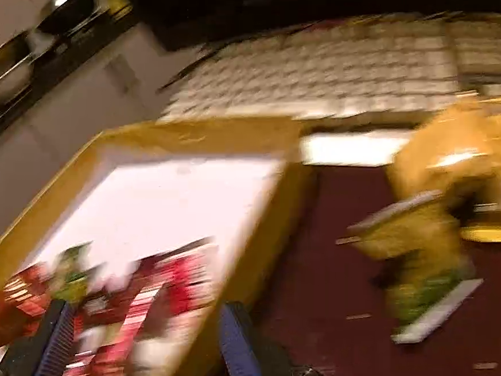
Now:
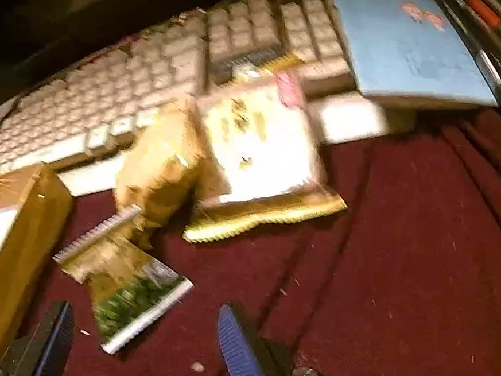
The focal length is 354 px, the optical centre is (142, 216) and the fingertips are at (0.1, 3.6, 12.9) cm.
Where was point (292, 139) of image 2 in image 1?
out of view
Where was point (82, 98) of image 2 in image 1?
[318, 62]
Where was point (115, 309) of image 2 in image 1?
[427, 293]
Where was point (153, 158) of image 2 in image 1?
[456, 147]
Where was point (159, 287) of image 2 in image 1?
[460, 279]
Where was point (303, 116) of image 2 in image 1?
out of view
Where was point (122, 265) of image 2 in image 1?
[442, 249]
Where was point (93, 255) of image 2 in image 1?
[404, 231]
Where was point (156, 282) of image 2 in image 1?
[461, 273]
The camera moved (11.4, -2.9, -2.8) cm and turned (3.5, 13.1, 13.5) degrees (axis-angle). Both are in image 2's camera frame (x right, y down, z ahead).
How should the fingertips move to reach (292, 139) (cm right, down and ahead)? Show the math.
In image 1: out of view, so can't triangulate
Estimated depth ≈ 16.1 cm
Right of the camera ≈ 7.4 cm
Down from the camera ≈ -3.8 cm
Offset = (right, down, depth) − fingertips = (7.4, -3.8, 16.1) − (0.1, 3.6, 12.9) = (7.3, -7.4, 3.2) cm
Between the fingers? no
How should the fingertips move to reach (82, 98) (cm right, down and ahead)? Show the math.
In image 1: (318, 62)
Lens distortion: too large to triangulate
Estimated depth ≈ 31.9 cm
Right of the camera ≈ -5.6 cm
Down from the camera ≈ -11.2 cm
Offset = (right, down, depth) − fingertips = (-5.6, -11.2, 31.9) − (0.1, 3.6, 12.9) = (-5.7, -14.8, 19.0) cm
Between the fingers? no
